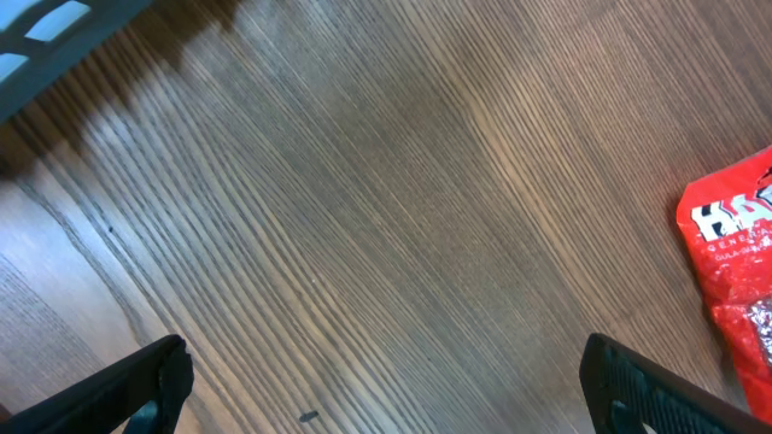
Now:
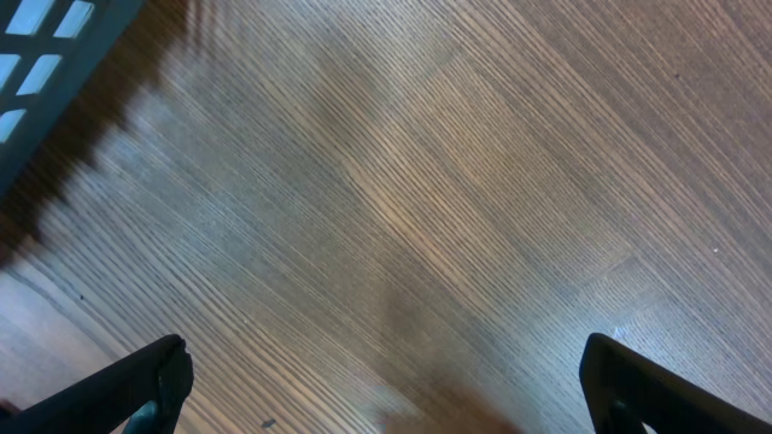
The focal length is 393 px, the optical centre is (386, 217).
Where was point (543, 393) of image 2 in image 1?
hidden
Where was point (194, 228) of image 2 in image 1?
[281, 158]
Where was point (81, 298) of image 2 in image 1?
[109, 230]
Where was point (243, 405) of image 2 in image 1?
[282, 390]
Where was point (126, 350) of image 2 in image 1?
[148, 304]
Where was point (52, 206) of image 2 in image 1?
[108, 109]
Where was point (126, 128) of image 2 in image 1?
[230, 29]
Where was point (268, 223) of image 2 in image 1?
[371, 163]
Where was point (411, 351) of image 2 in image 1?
[500, 334]
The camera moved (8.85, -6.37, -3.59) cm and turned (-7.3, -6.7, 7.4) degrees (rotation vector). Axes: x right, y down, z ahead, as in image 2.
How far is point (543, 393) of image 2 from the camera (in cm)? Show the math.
Match in image 1: hidden, so can't triangulate
Depth ≈ 27.7 cm
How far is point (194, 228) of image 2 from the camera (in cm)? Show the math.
Match in image 1: (281, 158)
Lens distortion: small
Without the rotation = (281, 158) rotated by (7.3, 6.7, -7.4) degrees = (317, 119)
Parallax in x = 317 - 194 = 123 px
Pixels from centre = 317 - 386 = -69 px
Depth = (focal length * move right - pixels from centre * move ahead) / parallax = (393 * 8.85 - (-69) * (-3.59)) / 123 = (3478.05 - 247.71) / 123 = 3230.34 / 123 = 26.3 cm
